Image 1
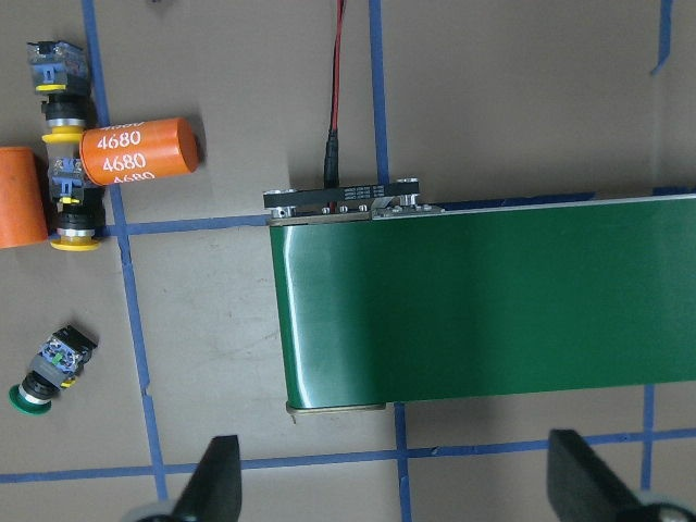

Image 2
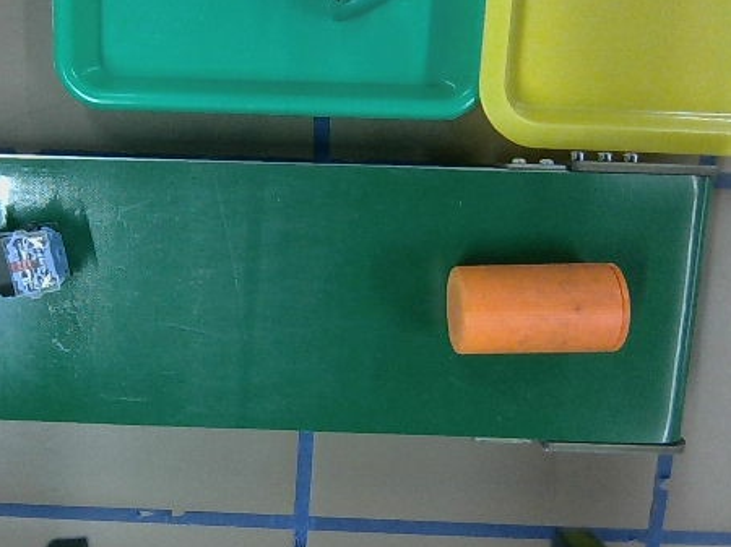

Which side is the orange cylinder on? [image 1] left
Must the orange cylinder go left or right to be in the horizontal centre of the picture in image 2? left
